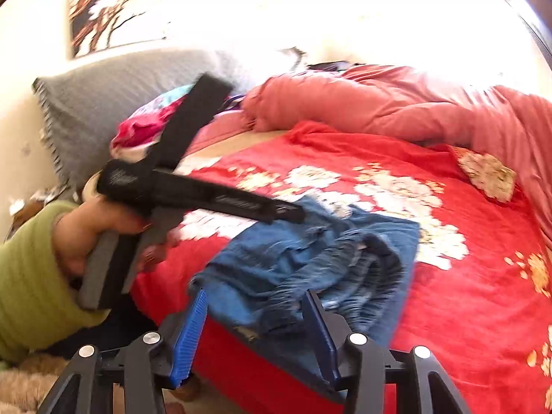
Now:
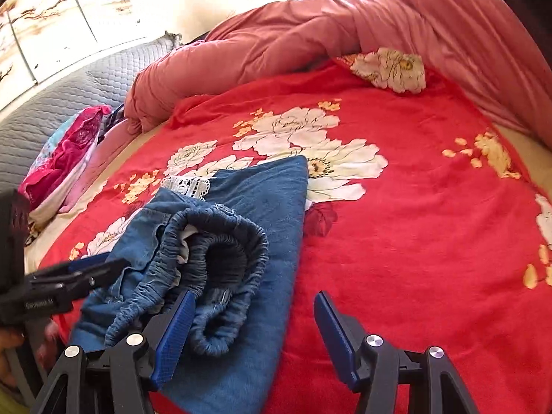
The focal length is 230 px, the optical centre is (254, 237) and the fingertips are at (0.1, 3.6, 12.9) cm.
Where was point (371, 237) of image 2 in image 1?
[450, 298]
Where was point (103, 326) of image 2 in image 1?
[253, 289]
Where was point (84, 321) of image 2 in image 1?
[224, 275]
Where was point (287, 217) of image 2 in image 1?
[407, 263]
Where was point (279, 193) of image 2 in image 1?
[404, 245]
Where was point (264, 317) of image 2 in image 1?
[386, 322]
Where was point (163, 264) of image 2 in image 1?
[339, 260]
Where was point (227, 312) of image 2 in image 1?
[366, 307]
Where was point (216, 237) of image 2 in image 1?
[377, 258]
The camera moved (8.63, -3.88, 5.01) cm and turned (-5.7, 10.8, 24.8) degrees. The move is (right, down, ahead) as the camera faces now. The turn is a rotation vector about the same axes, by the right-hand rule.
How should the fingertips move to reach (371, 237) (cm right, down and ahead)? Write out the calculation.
Match in image 1: (450, 298)
Lens distortion: too large to triangulate
Depth by eye ≈ 15.1 cm
Right of the camera ≈ 8.5 cm
Down from the camera ≈ 0.0 cm
Offset = (right, down, depth) − fingertips = (8.5, 0.0, 15.1) − (0.1, 3.6, 12.9) = (8.4, -3.6, 2.2) cm
Between the fingers? no
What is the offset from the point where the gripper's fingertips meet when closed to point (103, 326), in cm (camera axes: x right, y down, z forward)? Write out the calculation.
Match in image 1: (253, 289)
Lens distortion: too large to triangulate
Depth by eye ≈ 13.7 cm
Right of the camera ≈ -11.5 cm
Down from the camera ≈ 6.8 cm
Offset = (right, down, depth) − fingertips = (-11.5, 6.8, 13.7) − (0.1, 3.6, 12.9) = (-11.6, 3.2, 0.8) cm
Between the fingers? no
